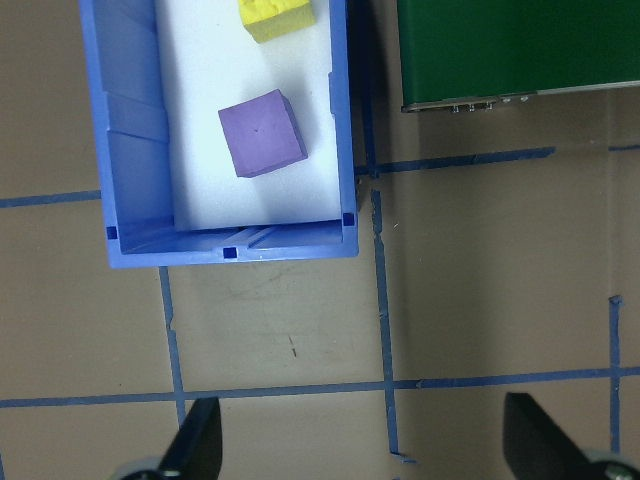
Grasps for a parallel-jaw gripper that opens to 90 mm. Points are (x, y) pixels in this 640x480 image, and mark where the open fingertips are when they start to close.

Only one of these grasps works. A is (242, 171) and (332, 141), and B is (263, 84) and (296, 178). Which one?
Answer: B

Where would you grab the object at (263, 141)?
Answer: [[225, 151], [307, 123]]

